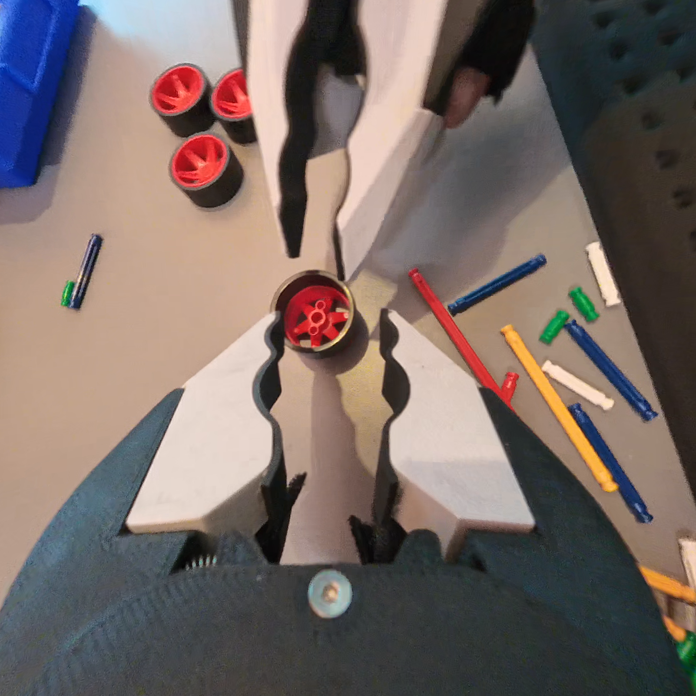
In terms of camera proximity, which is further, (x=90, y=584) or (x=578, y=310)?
(x=578, y=310)

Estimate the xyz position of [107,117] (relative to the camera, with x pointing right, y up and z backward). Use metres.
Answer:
(-0.189, 0.180, -0.265)

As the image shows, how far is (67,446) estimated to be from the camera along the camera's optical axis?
211 millimetres

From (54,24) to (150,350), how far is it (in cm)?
26.4

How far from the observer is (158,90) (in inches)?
9.45

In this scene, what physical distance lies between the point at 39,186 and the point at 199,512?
1.086 feet

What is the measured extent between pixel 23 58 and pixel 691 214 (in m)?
0.41

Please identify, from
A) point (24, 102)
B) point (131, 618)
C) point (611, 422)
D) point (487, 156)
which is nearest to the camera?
point (131, 618)

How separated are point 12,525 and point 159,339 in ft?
0.47

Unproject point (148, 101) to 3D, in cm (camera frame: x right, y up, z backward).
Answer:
(-15.4, 18.9, -26.2)

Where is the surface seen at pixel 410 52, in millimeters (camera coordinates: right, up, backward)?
(17, 81, -97)

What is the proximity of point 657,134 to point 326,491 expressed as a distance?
0.789 feet

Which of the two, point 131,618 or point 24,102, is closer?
point 131,618

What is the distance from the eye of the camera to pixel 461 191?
0.21m

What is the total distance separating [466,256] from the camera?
0.20 meters

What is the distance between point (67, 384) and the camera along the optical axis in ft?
0.73

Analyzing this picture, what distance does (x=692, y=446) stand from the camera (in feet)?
0.52

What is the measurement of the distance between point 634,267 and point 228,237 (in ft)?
0.74

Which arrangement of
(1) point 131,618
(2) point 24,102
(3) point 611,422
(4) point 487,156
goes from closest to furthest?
(1) point 131,618, (3) point 611,422, (4) point 487,156, (2) point 24,102

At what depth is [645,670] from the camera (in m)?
0.05

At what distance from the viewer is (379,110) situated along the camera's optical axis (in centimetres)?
10.6

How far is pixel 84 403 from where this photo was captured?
0.710 ft
